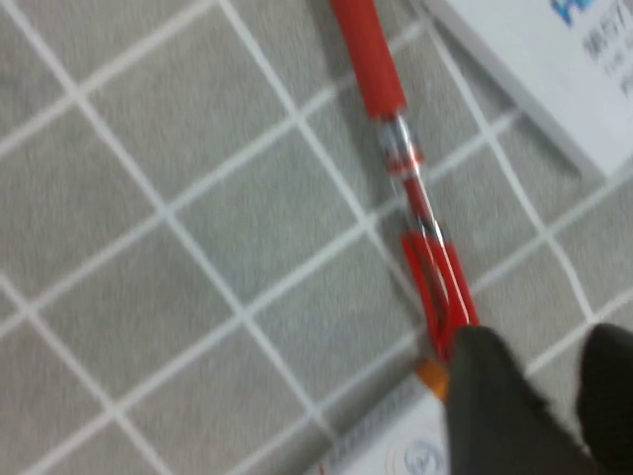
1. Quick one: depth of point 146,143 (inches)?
From where the picture was taken, point 146,143 is about 6.6 in away.
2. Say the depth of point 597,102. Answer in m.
The distance between the lens and point 597,102 is 0.182 m.
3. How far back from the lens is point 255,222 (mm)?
Measured from the camera, point 255,222 is 177 mm away.
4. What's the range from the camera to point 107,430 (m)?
From the lens, point 107,430 is about 0.179 m away.
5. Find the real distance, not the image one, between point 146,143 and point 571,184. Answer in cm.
Measured in 3D, the distance from point 146,143 to point 571,184 is 13.2 cm.
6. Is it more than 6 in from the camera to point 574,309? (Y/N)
Y
